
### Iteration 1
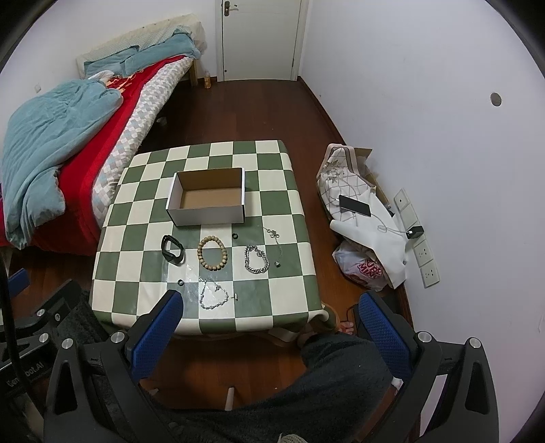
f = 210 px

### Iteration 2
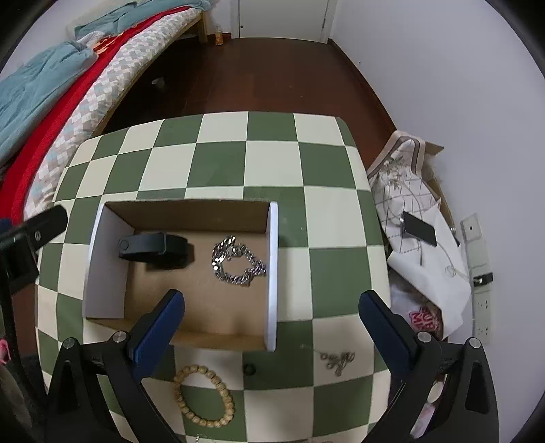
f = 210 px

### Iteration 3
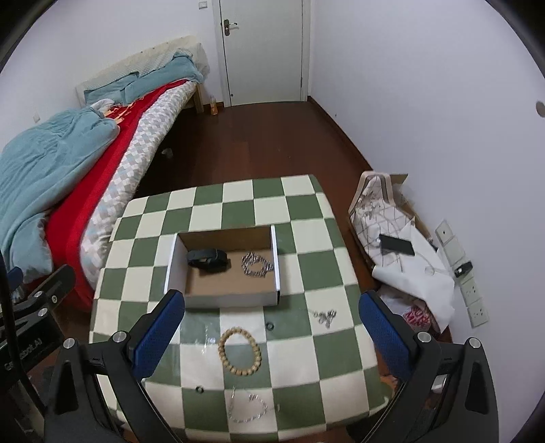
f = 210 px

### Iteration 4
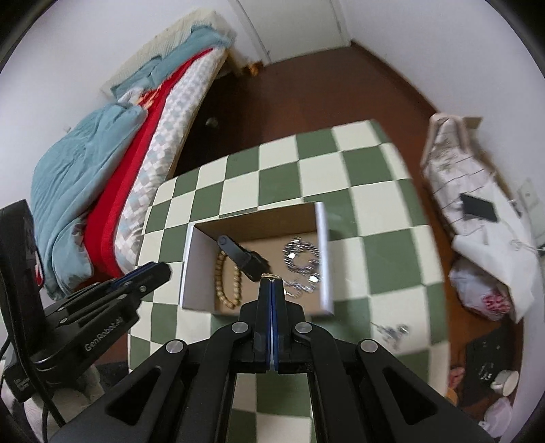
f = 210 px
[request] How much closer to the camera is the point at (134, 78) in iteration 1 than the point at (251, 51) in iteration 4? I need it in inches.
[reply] 18.1 inches
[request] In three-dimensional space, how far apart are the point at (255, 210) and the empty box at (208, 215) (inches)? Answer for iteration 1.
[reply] Approximately 4.7 inches
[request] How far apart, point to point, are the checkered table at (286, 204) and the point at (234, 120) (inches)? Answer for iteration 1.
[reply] Approximately 49.9 inches
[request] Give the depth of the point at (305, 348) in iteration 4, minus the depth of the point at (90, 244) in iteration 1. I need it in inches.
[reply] -20.1 inches
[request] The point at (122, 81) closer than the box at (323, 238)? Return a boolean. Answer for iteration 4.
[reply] False
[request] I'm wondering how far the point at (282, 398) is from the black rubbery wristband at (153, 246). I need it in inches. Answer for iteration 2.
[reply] Approximately 8.1 inches
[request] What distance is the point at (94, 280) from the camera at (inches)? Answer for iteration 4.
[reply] Approximately 19.7 inches
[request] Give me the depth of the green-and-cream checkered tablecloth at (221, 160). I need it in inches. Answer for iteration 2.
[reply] Approximately 10.5 inches
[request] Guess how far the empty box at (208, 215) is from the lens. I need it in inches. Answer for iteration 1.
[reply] Approximately 18.2 inches
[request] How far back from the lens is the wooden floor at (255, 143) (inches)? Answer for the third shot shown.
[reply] Approximately 57.1 inches
